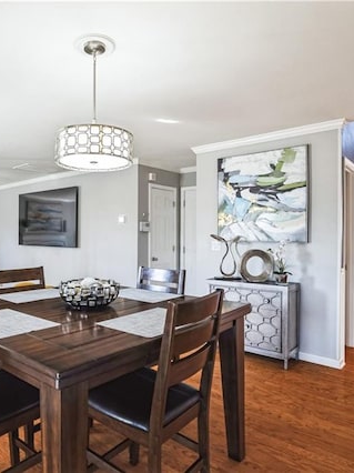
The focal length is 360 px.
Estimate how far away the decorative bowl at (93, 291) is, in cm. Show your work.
Edge pixels: (59, 296), (120, 289)
Actual size ~ 32.6 cm
Size in the image = sqrt((120 - 59)**2 + (296 - 289)**2) = 61 px
Depth = focal length * actual size / size in the image = 360 * 32.6 / 61 = 192.4 cm
